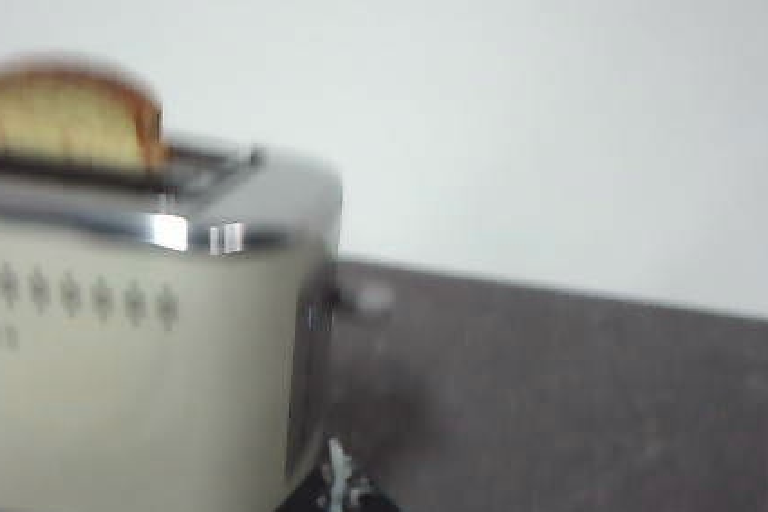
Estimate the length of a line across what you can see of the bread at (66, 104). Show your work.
Actual span ≈ 4.1 cm
Edge pixels: (60, 161), (71, 66)
Span in pixels = √((71 − 60)² + (161 − 66)²) = 96 px
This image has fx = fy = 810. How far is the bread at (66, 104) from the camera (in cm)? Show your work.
Distance = focal length × actual span / span in pixels = 810 × 4.1 / 96 = 34.6 cm
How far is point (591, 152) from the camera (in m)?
0.730
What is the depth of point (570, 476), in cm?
49.7
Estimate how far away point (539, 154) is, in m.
0.739
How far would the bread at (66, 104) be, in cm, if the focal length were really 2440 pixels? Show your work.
Distance = focal length × actual span / span in pixels = 2440 × 4.1 / 96 = 104.2 cm
